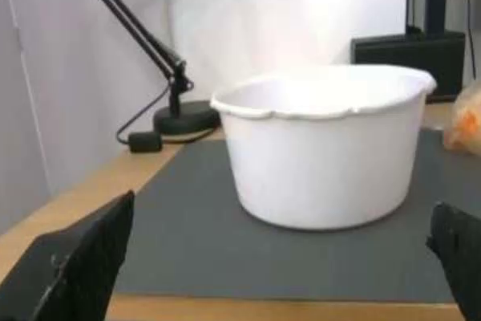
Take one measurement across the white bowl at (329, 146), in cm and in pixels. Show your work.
Actual size ≈ 18.7 cm
Endpoints: (230, 156), (417, 139)
Size in the image = √((417 - 230)² + (156 - 139)²) = 188 px
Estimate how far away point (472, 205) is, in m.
0.40
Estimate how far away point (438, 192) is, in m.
0.43
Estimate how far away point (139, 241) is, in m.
0.42
